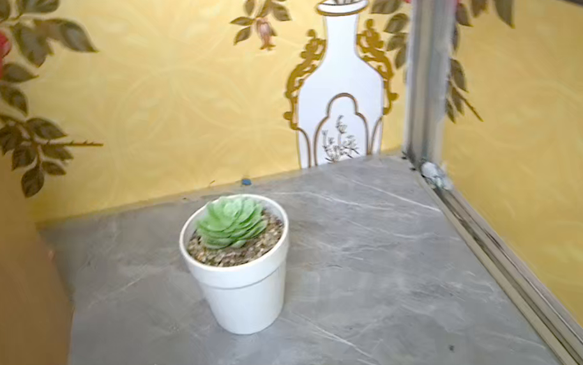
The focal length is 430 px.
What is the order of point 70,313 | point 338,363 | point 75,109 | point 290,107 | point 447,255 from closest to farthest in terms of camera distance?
point 338,363
point 70,313
point 447,255
point 75,109
point 290,107

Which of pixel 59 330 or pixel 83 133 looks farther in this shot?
pixel 83 133

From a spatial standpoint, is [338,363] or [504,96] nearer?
[338,363]

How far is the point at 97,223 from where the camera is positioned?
1.749ft

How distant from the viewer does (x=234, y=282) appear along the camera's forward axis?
0.352 m

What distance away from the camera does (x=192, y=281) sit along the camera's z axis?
449 mm

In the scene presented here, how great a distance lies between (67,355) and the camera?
0.383 meters

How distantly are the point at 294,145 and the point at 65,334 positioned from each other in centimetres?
35.0

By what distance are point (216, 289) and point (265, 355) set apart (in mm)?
73

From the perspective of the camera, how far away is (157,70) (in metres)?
0.515

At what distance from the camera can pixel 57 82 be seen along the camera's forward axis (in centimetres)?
49.7

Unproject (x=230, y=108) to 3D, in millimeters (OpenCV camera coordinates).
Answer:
(-80, -92, 560)

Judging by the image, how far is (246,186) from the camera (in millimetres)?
588

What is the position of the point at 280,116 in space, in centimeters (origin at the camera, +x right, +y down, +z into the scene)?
(-1.4, -8.5, 58.3)

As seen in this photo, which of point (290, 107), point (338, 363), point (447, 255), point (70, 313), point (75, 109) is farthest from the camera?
point (290, 107)

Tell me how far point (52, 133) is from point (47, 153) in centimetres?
2.6

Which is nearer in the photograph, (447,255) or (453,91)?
(447,255)

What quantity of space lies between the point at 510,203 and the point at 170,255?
14.99 inches

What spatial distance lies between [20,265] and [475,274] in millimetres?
410

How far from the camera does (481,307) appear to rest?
0.412 meters

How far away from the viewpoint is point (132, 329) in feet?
1.330

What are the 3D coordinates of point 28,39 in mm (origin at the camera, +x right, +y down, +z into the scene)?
(-295, -149, 467)

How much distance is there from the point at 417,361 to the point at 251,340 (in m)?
0.142
